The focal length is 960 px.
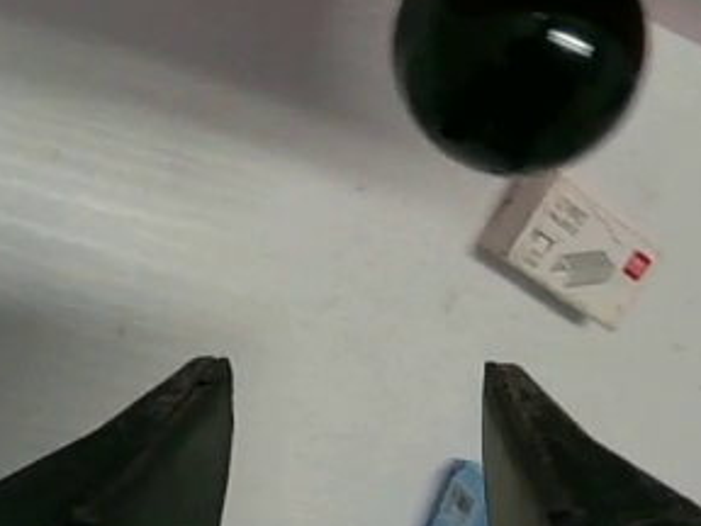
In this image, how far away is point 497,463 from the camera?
0.13 metres

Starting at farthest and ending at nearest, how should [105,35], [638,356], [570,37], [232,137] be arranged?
1. [638,356]
2. [232,137]
3. [105,35]
4. [570,37]

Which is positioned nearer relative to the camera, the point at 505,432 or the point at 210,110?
the point at 505,432

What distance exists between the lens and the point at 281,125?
0.25 m

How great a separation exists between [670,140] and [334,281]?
0.13 metres

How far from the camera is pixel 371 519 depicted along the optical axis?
0.30 meters

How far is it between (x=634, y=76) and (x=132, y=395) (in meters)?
0.18

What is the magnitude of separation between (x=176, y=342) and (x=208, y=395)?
0.414 ft

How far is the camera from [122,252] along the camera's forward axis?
241mm

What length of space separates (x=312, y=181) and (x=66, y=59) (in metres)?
0.07

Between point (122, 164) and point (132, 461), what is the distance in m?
0.15

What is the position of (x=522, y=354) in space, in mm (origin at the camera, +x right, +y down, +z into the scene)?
(56, 30, 308)

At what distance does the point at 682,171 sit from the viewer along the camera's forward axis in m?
0.32

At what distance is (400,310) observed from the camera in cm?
28.3

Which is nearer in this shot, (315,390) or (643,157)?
(315,390)

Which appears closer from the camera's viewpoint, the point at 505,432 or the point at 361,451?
the point at 505,432

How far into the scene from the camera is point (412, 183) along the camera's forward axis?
0.27m

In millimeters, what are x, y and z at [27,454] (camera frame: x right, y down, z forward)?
(-82, 49, 245)

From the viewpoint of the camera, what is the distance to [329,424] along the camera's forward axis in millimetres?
283

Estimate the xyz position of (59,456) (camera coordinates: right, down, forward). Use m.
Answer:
(-0.031, 0.021, 0.103)

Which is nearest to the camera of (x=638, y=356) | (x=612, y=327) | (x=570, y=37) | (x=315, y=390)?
(x=570, y=37)

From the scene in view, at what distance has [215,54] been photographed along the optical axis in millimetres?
238

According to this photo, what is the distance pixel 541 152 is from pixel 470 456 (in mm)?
213
